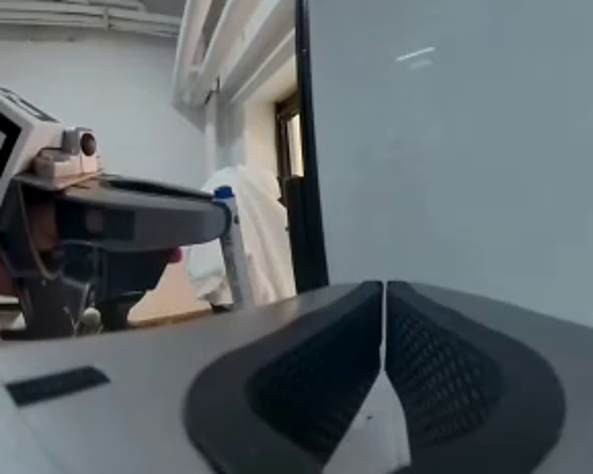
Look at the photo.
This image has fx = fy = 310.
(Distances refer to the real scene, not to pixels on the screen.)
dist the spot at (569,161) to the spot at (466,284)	9.5 cm
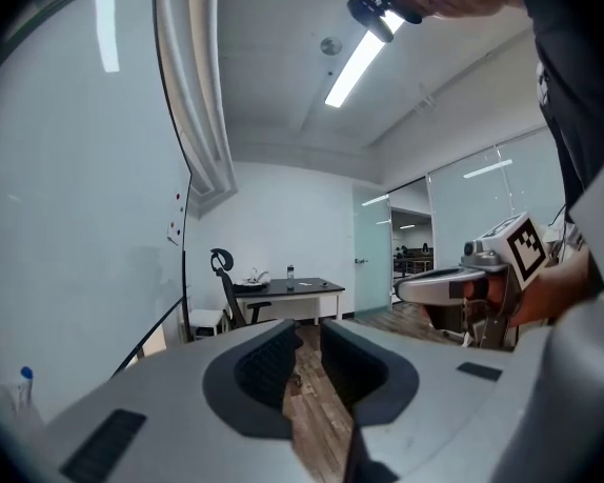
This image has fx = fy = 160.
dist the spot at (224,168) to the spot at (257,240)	103.2 cm
